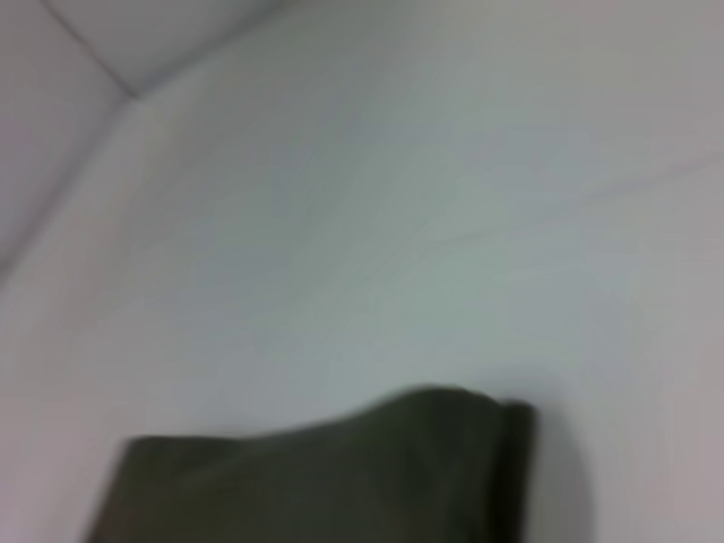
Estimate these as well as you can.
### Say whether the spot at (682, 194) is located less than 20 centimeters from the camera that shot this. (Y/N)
N

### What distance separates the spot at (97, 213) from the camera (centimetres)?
Its depth is about 79.5 centimeters.

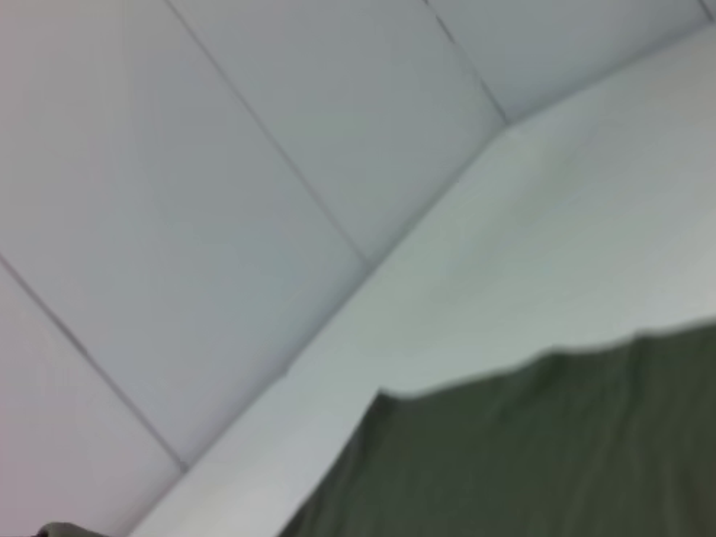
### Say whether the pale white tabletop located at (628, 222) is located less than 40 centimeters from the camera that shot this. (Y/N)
N

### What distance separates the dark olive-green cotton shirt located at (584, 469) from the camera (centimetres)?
Its depth is about 50.2 centimeters.

